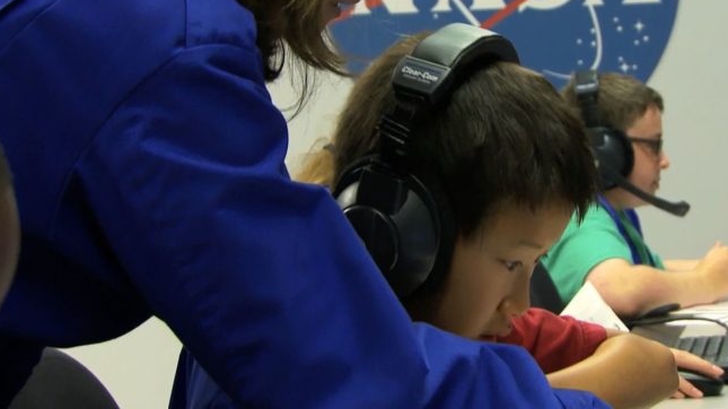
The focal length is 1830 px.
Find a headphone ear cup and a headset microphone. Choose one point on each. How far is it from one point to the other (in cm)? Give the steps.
Headphone ear cup: at (394, 222), depth ~ 136.8 cm
Headset microphone: at (613, 147), depth ~ 241.7 cm
Difference across the image ~ 25.2 cm
Depth difference = 241.7 - 136.8 = 104.9 cm
Straight-line distance = sqrt(difference across the image**2 + depth difference**2) = sqrt(25.2**2 + 104.9**2) = 107.9 cm
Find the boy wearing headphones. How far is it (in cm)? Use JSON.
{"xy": [480, 206], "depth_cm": 144.5}
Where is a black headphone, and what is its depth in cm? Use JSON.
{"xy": [384, 173], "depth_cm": 138.3}
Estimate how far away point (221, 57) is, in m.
1.14
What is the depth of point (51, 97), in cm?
113.6
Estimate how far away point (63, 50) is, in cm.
114.2
